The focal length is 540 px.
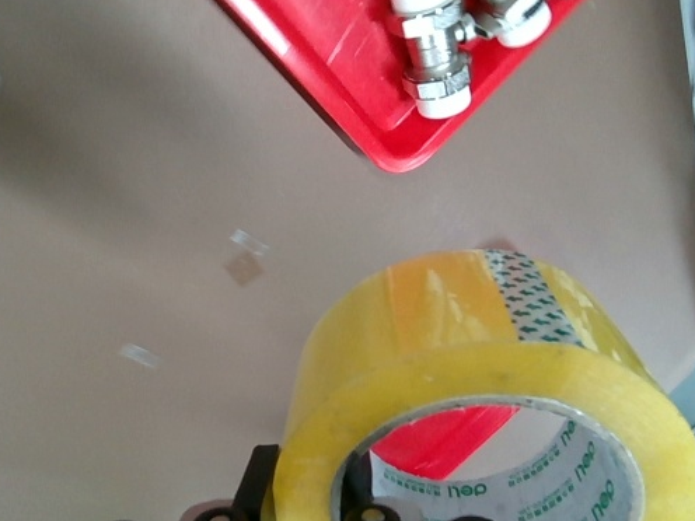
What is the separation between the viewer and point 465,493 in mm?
198

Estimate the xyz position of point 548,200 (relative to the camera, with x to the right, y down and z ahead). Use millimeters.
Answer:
(210, -62, 570)

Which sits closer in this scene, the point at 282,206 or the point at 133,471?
the point at 282,206

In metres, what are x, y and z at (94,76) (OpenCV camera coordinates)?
(-0.146, -0.106, 0.313)

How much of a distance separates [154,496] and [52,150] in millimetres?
374

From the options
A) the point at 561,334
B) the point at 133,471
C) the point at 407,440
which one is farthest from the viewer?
the point at 407,440

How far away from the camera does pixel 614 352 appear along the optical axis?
0.404 feet

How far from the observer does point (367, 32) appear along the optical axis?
37.3cm

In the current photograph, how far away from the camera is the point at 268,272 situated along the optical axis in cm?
45.0

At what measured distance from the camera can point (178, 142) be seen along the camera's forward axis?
0.356 m

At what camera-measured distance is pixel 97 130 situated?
33.0cm

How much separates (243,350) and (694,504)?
0.395 meters

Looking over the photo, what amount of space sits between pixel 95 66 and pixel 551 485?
312 mm

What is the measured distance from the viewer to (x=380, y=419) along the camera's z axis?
0.419ft

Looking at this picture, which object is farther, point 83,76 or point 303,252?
point 303,252

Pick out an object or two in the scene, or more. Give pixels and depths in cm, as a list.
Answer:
- roll (489,426): 72.8 cm

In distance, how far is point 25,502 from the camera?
466mm

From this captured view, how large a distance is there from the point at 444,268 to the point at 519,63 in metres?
0.334
